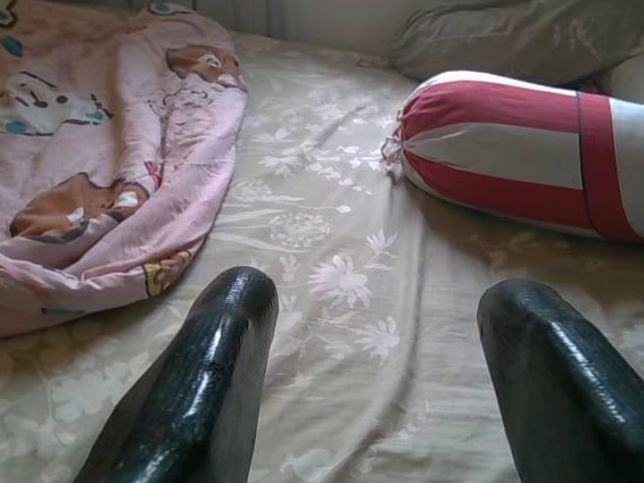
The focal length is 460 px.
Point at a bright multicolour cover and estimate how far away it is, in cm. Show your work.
Pixel: (600, 165)
Edge pixels: (545, 222), (569, 90)
Size in pixels = sqrt((569 - 545)^2 + (222 - 90)^2) = 134 px
Real size: about 19.8 cm
Distance from the camera = focal length * real size / size in pixels = 460 * 19.8 / 134 = 68.0 cm
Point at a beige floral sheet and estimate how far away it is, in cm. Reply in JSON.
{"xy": [382, 448], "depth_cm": 43.4}
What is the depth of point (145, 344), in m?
0.48
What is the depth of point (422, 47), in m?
1.15
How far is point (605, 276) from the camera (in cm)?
69.1
